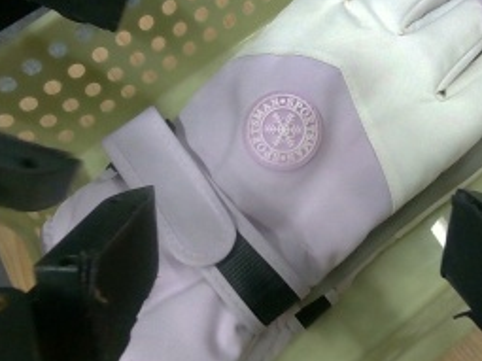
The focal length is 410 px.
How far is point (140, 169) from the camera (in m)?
0.158
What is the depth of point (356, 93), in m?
0.156
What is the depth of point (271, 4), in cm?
25.7
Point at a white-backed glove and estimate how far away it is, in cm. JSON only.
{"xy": [378, 78], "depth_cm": 15.6}
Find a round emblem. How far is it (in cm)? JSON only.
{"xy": [284, 121], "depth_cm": 15.3}
